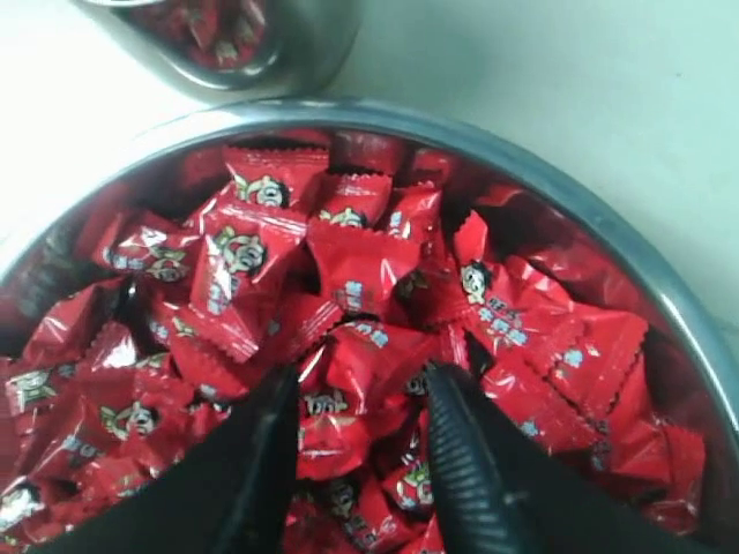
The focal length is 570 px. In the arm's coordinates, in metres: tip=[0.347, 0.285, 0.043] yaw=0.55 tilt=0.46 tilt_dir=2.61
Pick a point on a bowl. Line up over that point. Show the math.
Bowl: pixel (609, 268)
Spot straight below the gripper: (390, 379)
Offset right in the image: about 0.053 m
Offset up in the image: about 0.030 m
Image right, in the arm's axes = (cos(yaw), sin(yaw)) = (cos(0.55), sin(0.55)) = (0.853, 0.523)
Image up, in the arm's axes = (-sin(yaw), cos(yaw)) = (-0.523, 0.853)
Move = offset right * image right + offset up * image up = 0.053 * (0.853, 0.523) + 0.030 * (-0.523, 0.853) = (0.030, 0.053) m
New position = tip + move = (0.347, 0.285) + (0.030, 0.053) = (0.377, 0.338) m
Length of the move = sqrt(0.030^2 + 0.053^2) = 0.061 m
Lined up before the move (within 0.02 m)? 0.061 >= 0.02, so no
